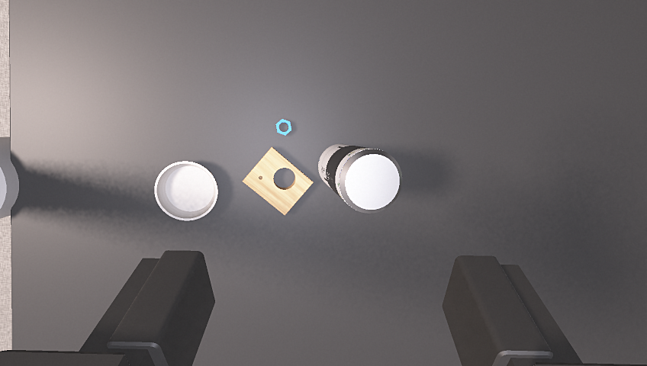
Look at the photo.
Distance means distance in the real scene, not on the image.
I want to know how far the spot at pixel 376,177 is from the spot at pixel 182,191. 22.5 centimeters
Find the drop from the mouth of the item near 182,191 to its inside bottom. 1.5 centimeters
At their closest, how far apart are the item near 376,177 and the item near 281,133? 4.4 centimeters
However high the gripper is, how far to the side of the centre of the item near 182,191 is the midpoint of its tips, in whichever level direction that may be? 10.9 centimeters
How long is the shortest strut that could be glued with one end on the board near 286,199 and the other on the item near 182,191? 2.7 centimeters
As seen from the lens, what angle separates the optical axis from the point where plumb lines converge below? 12°
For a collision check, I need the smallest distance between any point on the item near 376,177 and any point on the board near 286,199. 1.1 centimeters
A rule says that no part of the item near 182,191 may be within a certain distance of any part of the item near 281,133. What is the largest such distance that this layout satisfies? 8.4 centimeters
